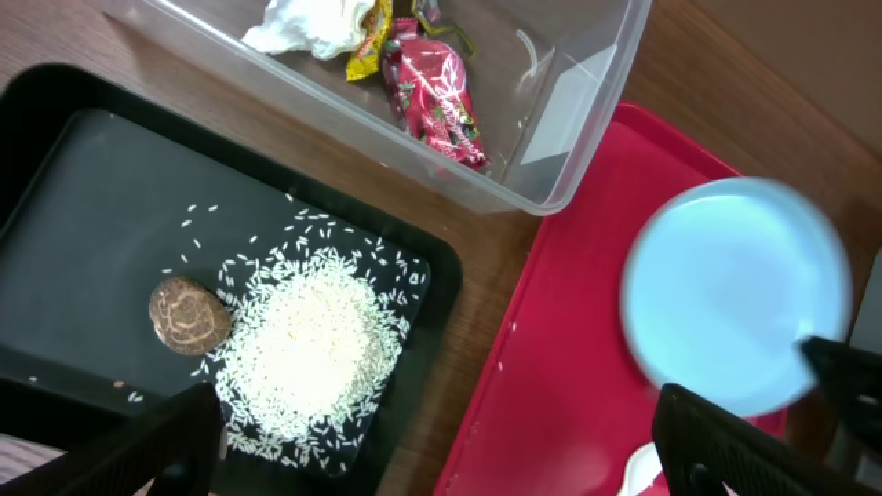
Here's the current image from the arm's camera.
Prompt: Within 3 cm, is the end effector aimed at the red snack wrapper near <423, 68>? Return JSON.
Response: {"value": false}

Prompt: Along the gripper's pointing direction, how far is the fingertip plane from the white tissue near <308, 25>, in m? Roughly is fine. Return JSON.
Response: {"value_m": 0.25}

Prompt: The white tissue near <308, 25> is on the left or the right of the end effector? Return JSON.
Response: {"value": "left"}

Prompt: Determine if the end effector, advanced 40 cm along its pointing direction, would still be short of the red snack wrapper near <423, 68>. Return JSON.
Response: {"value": false}

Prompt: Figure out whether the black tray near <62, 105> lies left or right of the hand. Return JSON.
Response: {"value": "left"}

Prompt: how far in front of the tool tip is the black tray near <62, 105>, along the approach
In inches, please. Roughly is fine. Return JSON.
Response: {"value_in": 8}

